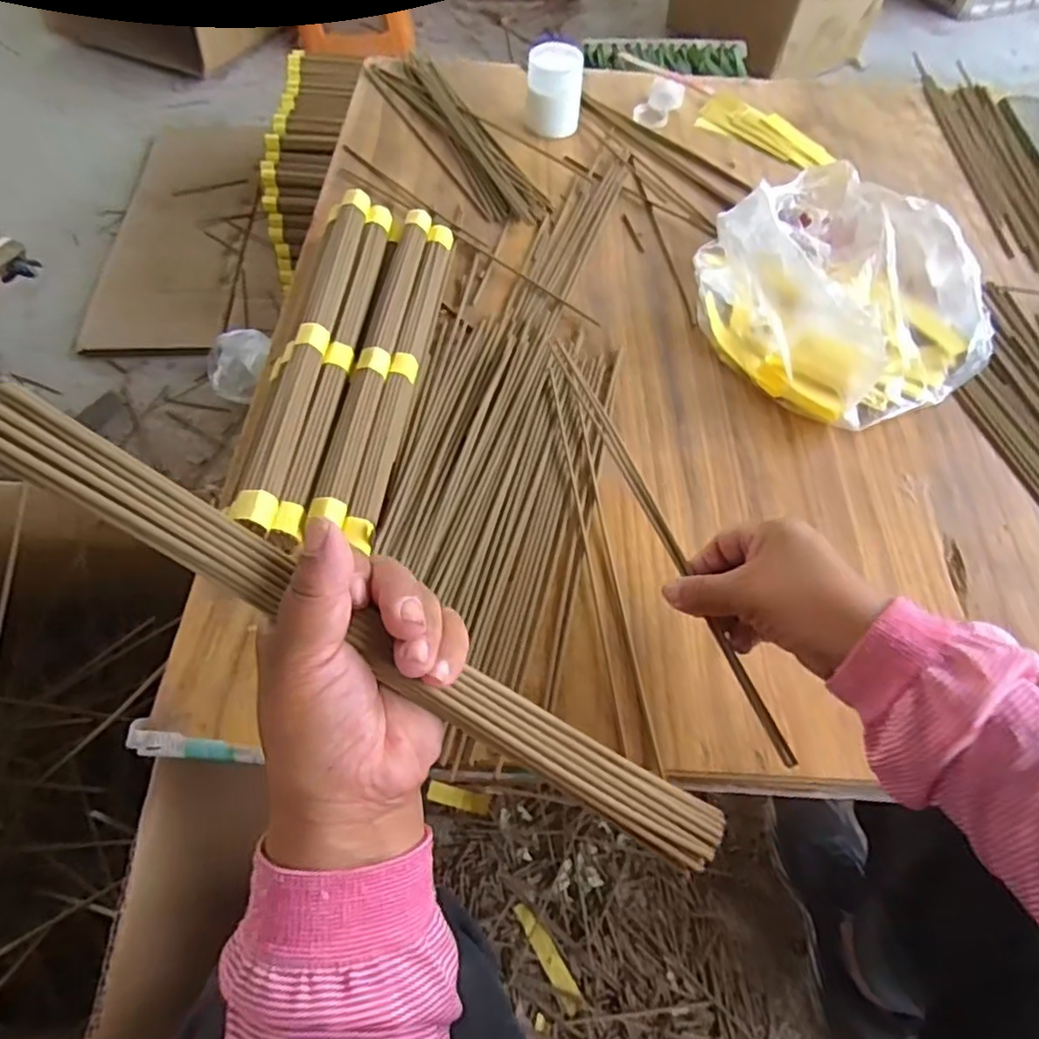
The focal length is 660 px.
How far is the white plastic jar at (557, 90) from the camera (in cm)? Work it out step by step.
Opposite edges: (556, 41), (551, 139)
Actual size ~ 10.1 cm
Apparent size = sqrt((556 - 551)**2 + (139 - 41)**2) = 98 px
Distance = focal length * actual size / apparent size = 660 * 10.1 / 98 = 68.0 cm
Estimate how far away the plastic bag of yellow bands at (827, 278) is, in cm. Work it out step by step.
Opposite edges: (697, 309), (989, 311)
Actual size ~ 22.8 cm
Apparent size = sqrt((989 - 697)**2 + (311 - 309)**2) = 292 px
Distance = focal length * actual size / apparent size = 660 * 22.8 / 292 = 51.5 cm
